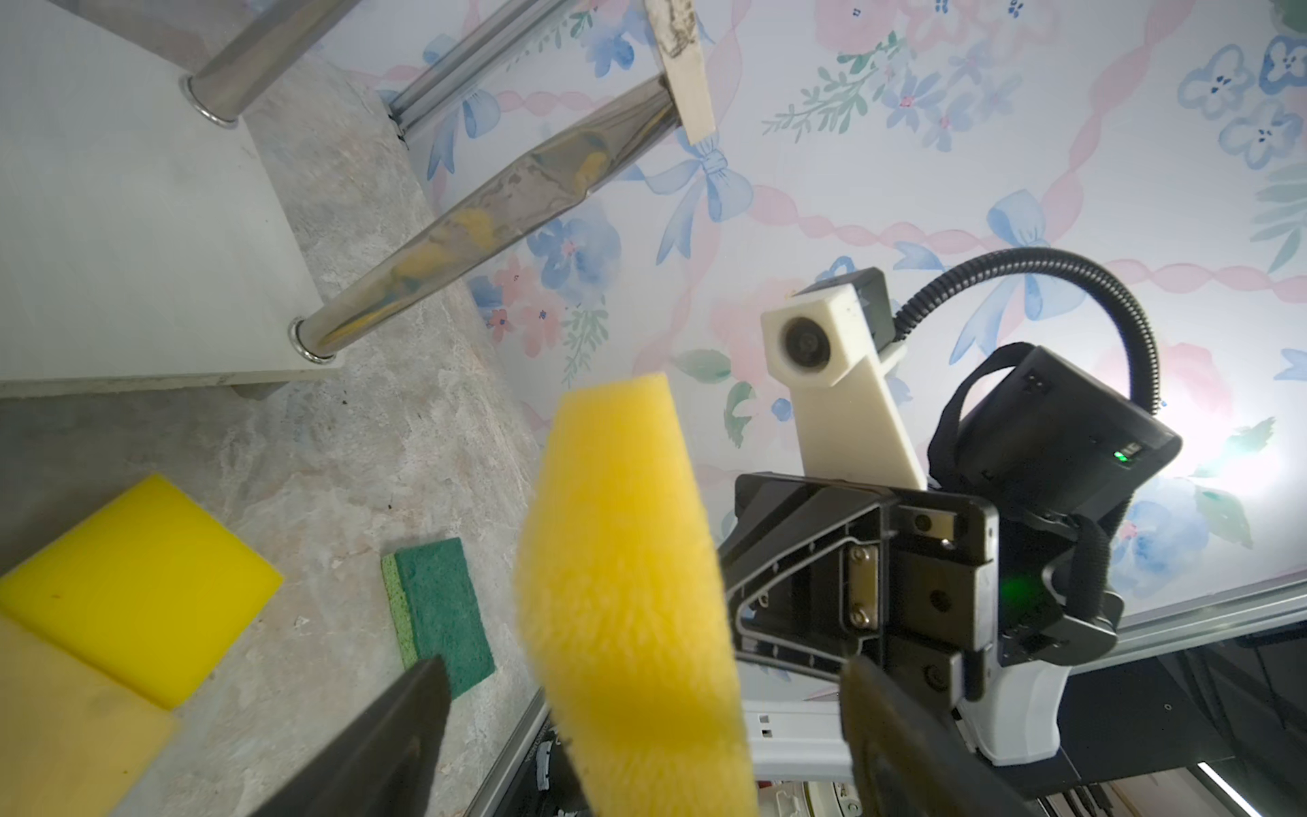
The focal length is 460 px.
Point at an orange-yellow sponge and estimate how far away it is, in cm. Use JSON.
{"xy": [147, 588], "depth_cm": 21.8}
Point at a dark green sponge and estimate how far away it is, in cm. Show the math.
Location: (424, 574)
Opposite edges: (396, 632), (478, 609)
Size in the image = √((478 - 396)² + (632 - 609)²) = 85 px
Actual size ≈ 6.7 cm
Distance from the camera = focal length × actual size / size in the image = 460 × 6.7 / 85 = 36.3 cm
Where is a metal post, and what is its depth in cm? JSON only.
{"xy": [546, 182], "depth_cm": 24.8}
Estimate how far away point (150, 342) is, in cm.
22.2
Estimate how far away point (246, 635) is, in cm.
26.7
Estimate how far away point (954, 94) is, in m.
0.54
